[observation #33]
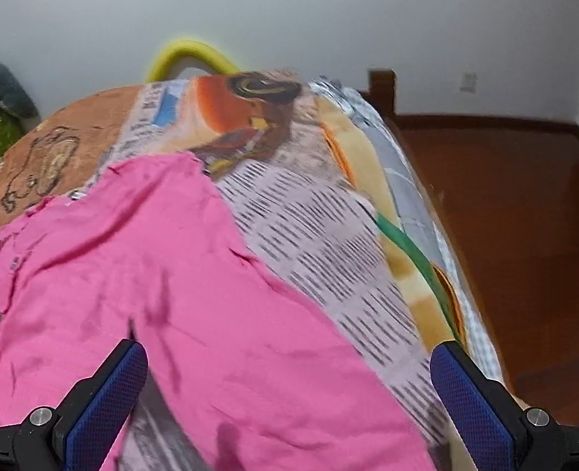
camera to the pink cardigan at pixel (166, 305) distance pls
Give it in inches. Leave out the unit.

7.9

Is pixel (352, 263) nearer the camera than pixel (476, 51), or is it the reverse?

pixel (352, 263)

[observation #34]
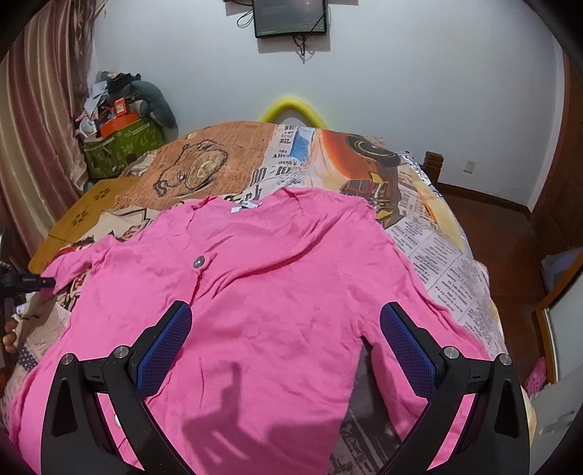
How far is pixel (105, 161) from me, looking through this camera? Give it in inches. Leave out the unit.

45.3

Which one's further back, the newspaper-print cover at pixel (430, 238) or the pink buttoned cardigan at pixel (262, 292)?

newspaper-print cover

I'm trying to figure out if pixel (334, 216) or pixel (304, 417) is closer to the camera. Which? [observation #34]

pixel (304, 417)

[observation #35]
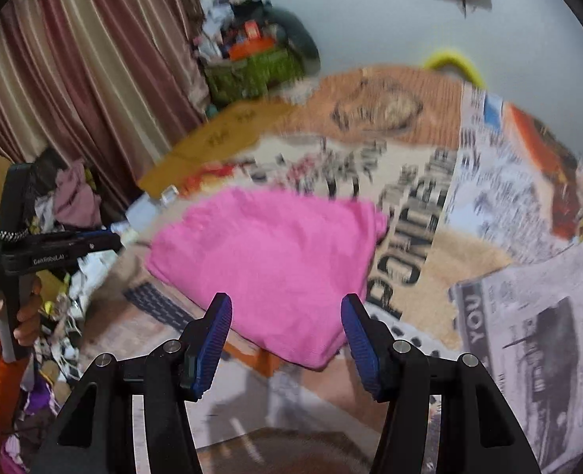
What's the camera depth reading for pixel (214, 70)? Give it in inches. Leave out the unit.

48.7

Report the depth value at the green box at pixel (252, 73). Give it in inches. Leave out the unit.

47.5

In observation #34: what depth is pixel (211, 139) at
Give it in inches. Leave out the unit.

23.6

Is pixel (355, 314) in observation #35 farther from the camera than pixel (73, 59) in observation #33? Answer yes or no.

No.

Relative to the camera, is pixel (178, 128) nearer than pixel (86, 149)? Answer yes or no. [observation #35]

No.

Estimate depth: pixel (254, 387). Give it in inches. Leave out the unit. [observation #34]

5.9

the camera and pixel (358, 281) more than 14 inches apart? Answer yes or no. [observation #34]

No.

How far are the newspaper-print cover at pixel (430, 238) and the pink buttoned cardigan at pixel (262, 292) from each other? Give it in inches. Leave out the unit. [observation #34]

8.0

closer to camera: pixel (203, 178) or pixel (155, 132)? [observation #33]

pixel (203, 178)

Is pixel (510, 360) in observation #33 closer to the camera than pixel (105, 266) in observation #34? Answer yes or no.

No.

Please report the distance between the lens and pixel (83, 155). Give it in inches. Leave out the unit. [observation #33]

20.4

